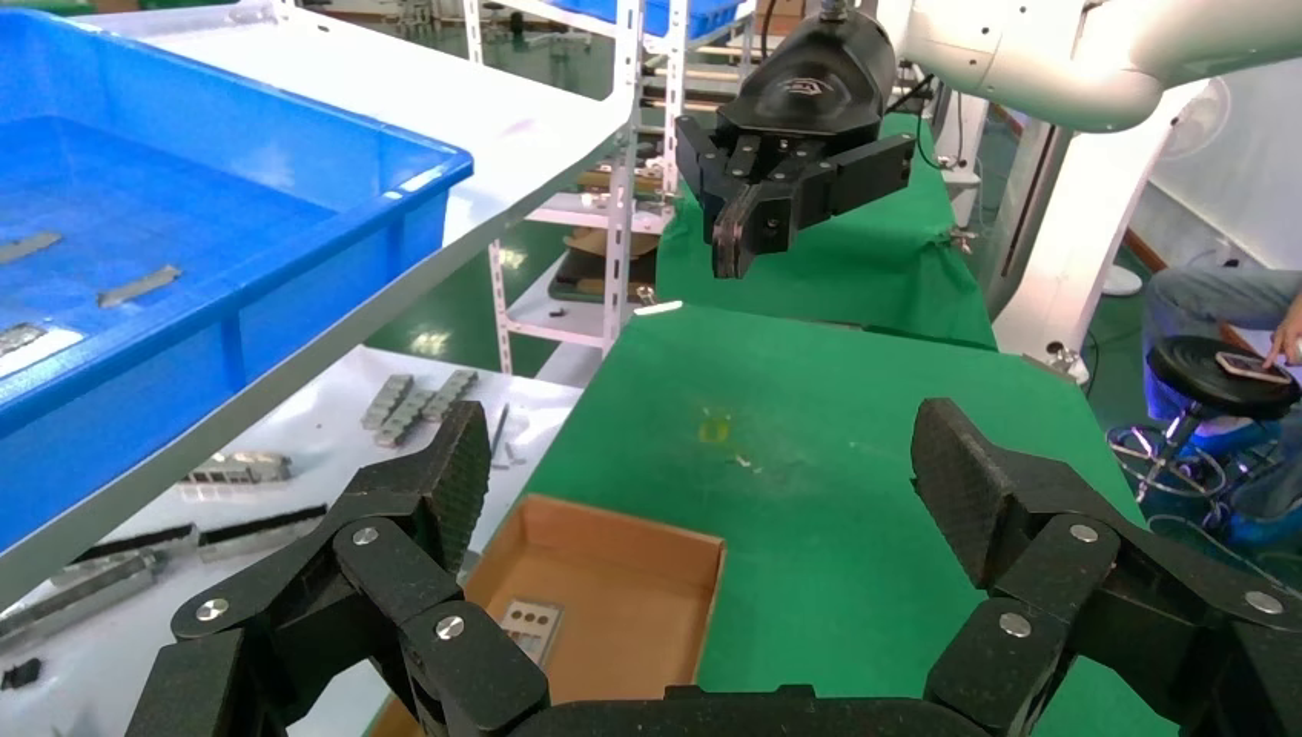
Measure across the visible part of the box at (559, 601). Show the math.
True size ≈ 19.0 cm
Endpoints: (471, 579), (703, 637)
Size in the image = √((703 − 471)² + (637 − 579)²) = 239 px
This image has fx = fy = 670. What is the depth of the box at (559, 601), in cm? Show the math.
Distance = focal length × true size ÷ size in the image = 670 × 19.0 ÷ 239 = 53.3 cm
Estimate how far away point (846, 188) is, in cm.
31.0
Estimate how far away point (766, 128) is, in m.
0.318
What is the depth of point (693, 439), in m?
0.739
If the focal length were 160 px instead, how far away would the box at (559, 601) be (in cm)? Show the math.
Distance = focal length × true size ÷ size in the image = 160 × 19.0 ÷ 239 = 12.7 cm
